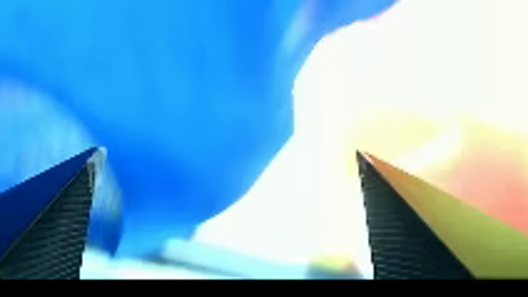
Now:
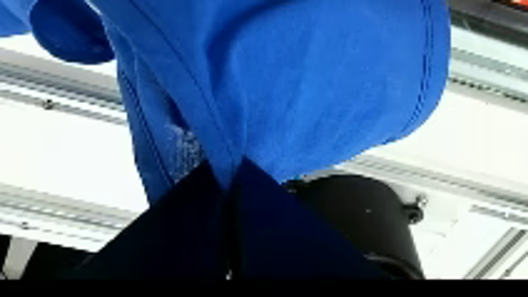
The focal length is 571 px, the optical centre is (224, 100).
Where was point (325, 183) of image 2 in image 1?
out of view
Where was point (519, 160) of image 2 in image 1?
out of view
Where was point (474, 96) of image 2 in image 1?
out of view
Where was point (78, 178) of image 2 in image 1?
out of view
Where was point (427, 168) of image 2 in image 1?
out of view
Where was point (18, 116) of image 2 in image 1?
out of view
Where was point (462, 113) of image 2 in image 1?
out of view
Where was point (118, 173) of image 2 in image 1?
out of view
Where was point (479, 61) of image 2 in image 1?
out of view
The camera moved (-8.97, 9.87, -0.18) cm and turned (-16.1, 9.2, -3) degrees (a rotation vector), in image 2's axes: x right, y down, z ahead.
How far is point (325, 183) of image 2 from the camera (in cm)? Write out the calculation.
Same point in image 1: out of view, so can't triangulate
Depth by eye ≈ 44.1 cm
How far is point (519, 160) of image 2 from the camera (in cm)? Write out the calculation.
Same point in image 1: out of view, so can't triangulate
Depth by eye ≈ 44.3 cm
